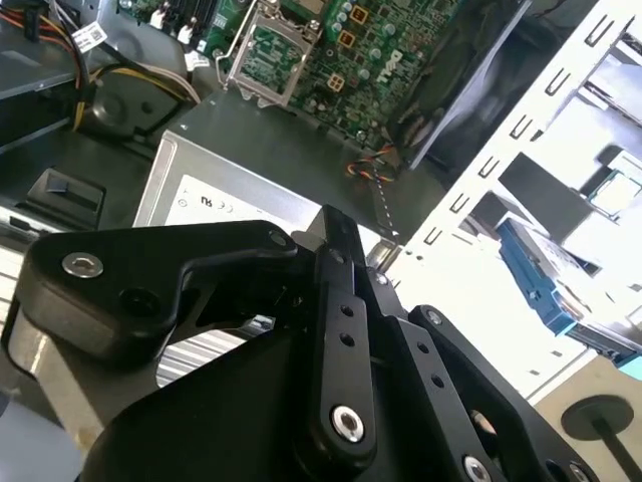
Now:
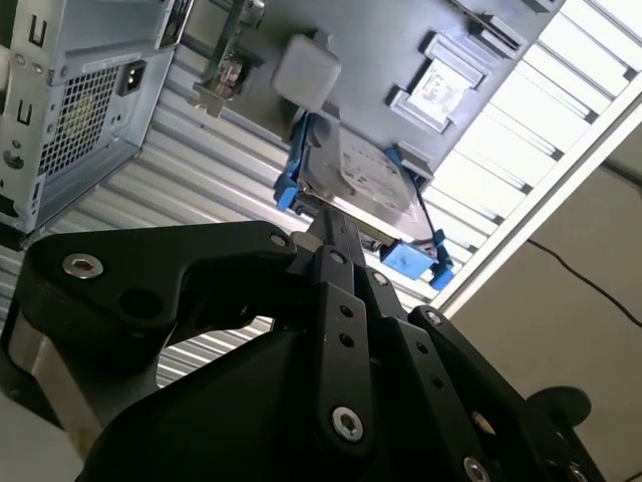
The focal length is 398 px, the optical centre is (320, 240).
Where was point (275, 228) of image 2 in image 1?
on the gripper
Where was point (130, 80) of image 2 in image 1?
hidden
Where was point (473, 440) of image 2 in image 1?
on the gripper
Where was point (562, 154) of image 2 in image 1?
out of view
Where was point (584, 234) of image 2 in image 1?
hidden
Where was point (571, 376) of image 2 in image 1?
[613, 384]
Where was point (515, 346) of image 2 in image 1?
hidden
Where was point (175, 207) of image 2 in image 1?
hidden
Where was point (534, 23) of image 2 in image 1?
out of view
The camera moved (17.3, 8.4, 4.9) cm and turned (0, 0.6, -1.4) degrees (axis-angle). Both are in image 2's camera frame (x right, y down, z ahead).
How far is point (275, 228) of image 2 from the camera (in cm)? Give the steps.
Match in image 1: it moves with the camera, so can't triangulate
Depth by eye: about 11.6 cm
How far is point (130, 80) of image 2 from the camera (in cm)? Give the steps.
Match in image 1: hidden, so can't triangulate
Depth by eye: about 29.5 cm
